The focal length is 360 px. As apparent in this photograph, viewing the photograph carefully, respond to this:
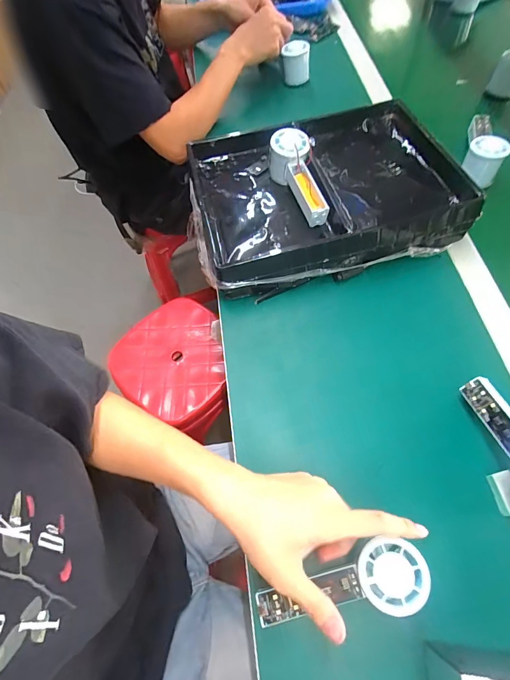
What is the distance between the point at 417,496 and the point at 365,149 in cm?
55.3

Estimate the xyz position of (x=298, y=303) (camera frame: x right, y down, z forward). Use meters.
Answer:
(0.063, -0.053, 0.511)

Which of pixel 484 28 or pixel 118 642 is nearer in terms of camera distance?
pixel 118 642

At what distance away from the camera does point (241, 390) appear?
19.51 inches

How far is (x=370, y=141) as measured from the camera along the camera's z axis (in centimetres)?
62.5

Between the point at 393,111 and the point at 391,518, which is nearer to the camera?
the point at 391,518

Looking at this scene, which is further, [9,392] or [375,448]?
[375,448]

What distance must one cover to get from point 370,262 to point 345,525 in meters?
0.350

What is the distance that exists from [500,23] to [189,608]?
1.531 meters

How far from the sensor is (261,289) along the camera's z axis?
1.648 ft

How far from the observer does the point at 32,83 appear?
2.283ft

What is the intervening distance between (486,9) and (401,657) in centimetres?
140.6

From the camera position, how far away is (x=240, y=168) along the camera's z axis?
587 mm

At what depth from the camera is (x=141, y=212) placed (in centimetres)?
94.1

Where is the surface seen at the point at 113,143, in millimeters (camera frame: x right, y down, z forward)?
(-307, -427, 772)

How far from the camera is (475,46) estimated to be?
1.040 m

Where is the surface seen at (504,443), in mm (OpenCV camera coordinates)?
(262, 109, 374)

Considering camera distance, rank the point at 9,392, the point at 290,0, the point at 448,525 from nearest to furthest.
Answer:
the point at 9,392, the point at 448,525, the point at 290,0

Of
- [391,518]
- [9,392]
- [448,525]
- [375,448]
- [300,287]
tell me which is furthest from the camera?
[300,287]

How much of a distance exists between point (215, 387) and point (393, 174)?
1.715 feet

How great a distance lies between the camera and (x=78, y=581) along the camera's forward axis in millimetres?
272

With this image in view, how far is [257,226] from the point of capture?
0.517 m

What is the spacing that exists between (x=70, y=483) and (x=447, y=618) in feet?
1.202
